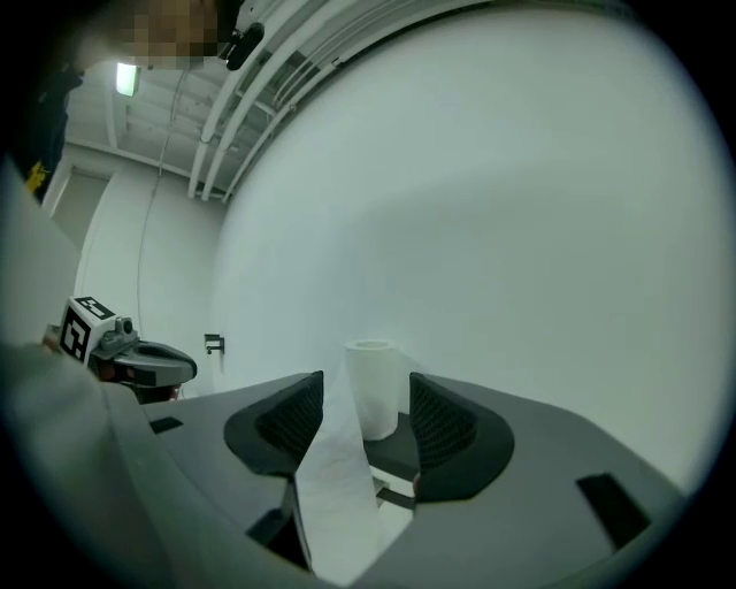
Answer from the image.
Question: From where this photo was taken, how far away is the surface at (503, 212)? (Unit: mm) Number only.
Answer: 155

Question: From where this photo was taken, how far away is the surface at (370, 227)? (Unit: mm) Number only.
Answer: 266

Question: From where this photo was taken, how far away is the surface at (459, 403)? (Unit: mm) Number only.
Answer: 70

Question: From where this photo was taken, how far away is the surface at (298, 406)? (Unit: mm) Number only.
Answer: 82

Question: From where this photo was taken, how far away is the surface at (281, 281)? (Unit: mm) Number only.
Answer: 423

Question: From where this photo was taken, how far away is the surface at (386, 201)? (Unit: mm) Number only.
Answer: 254

